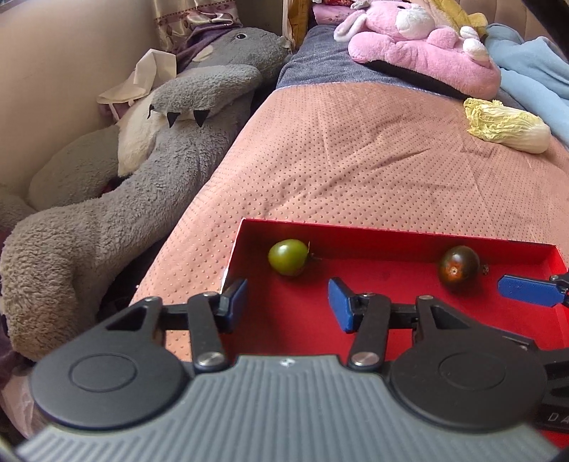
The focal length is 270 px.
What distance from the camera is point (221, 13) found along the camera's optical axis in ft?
3.10

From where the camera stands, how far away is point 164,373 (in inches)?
2.04

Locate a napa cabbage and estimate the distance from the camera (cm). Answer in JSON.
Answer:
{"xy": [505, 124], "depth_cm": 32.5}

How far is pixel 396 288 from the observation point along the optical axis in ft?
0.61

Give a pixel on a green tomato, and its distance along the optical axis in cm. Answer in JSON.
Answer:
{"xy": [288, 256], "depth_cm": 17.8}

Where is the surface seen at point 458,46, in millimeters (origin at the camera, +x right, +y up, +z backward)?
(357, 366, -384)

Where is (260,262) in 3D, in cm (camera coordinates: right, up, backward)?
(-2.2, -3.2, -19.6)

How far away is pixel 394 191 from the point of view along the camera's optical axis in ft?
0.84

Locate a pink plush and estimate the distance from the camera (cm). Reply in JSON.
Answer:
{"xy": [419, 49], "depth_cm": 41.4}

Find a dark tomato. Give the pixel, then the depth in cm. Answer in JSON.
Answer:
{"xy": [458, 268], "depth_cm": 16.6}

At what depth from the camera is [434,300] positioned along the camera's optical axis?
91 mm

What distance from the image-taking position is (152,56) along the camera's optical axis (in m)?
0.73

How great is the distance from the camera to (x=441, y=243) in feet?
0.60

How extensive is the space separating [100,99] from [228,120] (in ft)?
2.10

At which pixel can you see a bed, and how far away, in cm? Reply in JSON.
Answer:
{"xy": [356, 149], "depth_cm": 29.4}

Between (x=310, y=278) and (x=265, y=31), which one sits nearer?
(x=310, y=278)

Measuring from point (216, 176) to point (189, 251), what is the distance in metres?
0.11

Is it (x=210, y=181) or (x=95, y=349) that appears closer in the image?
(x=95, y=349)

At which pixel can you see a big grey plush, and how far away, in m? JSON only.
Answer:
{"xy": [107, 198], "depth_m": 0.533}

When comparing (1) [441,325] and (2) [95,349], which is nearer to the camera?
(2) [95,349]

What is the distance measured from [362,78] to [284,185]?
357mm

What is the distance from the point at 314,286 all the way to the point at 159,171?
0.54 metres

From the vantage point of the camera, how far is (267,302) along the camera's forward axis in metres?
0.18
